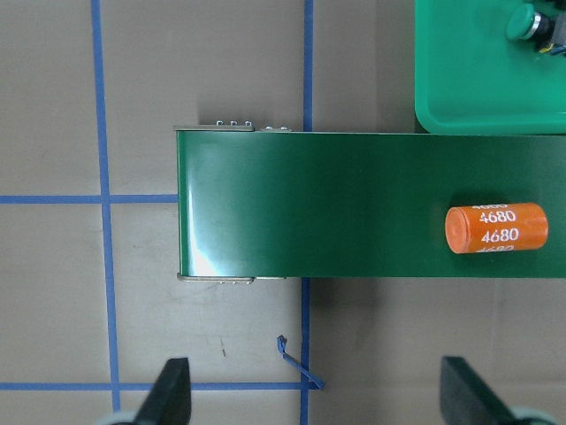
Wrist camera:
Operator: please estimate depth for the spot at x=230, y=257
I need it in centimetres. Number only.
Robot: 42.5
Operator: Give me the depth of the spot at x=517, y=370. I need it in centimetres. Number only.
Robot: 52.6
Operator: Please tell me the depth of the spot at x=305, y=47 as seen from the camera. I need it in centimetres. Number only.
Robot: 46.9
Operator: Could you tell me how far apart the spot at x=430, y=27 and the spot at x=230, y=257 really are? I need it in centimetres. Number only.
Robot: 34.4
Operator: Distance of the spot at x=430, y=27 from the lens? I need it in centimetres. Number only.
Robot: 46.7
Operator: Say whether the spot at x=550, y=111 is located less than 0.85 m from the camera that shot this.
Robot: yes
